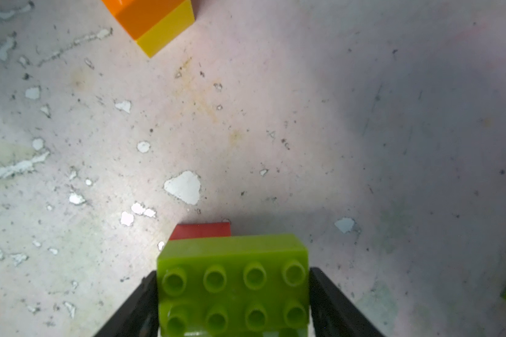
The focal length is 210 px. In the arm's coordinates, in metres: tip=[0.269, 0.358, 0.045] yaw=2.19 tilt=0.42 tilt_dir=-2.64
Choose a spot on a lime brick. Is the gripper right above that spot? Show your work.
Lime brick: at (232, 284)
Going straight down, the gripper lands at: (230, 277)
Error right in the image ≈ 0.001 m
Error up in the image ≈ 0.003 m
Image right, in the arm's axes = (cos(yaw), sin(yaw)) = (cos(2.19), sin(2.19)) = (-0.580, 0.814)
Image up, in the arm's axes = (-sin(yaw), cos(yaw)) = (-0.814, -0.580)
Move = error right * image right + error up * image up = 0.001 * (-0.580, 0.814) + 0.003 * (-0.814, -0.580) = (-0.003, -0.001) m
Goal = tip + move = (0.269, 0.358) + (-0.003, -0.001) = (0.266, 0.357) m
Distance to move = sqrt((-0.003)^2 + (-0.001)^2) = 0.003 m
Lined up (within 0.02 m)? 0.003 < 0.02, so yes
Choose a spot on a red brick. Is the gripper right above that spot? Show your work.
Red brick: at (203, 231)
Going straight down, the gripper lands at: (230, 277)
Error right in the image ≈ -0.013 m
Error up in the image ≈ 0.012 m
Image right, in the arm's axes = (cos(yaw), sin(yaw)) = (cos(2.19), sin(2.19)) = (-0.580, 0.814)
Image up, in the arm's axes = (-sin(yaw), cos(yaw)) = (-0.814, -0.580)
Move = error right * image right + error up * image up = -0.013 * (-0.580, 0.814) + 0.012 * (-0.814, -0.580) = (-0.002, -0.018) m
Goal = tip + move = (0.269, 0.358) + (-0.002, -0.018) = (0.267, 0.340) m
Distance to move = sqrt((-0.002)^2 + (-0.018)^2) = 0.018 m
Lined up (within 0.02 m)? 0.018 < 0.02, so yes
